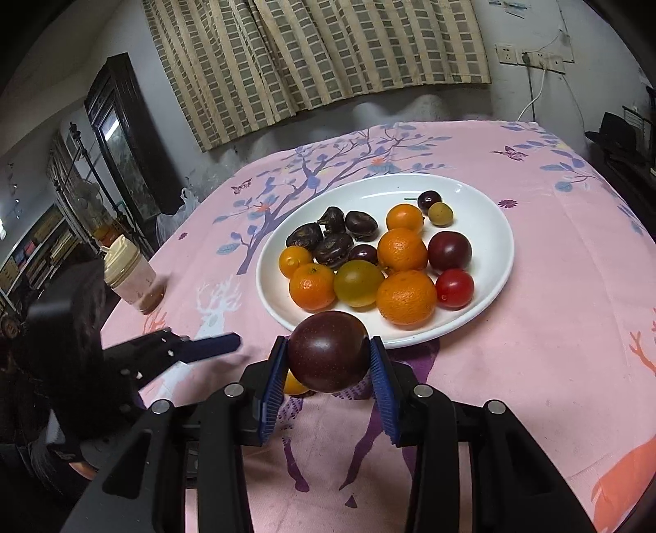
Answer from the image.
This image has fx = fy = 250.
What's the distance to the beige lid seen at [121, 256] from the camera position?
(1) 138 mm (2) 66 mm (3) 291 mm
3

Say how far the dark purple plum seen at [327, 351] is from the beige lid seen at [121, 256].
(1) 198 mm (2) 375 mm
2

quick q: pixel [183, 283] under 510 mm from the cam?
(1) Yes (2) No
1

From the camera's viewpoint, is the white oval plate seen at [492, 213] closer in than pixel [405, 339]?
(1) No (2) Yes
1

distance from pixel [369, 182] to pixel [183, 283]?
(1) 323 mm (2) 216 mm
1

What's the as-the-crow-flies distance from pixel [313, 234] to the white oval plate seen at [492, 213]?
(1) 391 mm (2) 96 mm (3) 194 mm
3

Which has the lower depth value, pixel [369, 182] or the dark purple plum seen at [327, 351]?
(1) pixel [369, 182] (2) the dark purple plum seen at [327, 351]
2

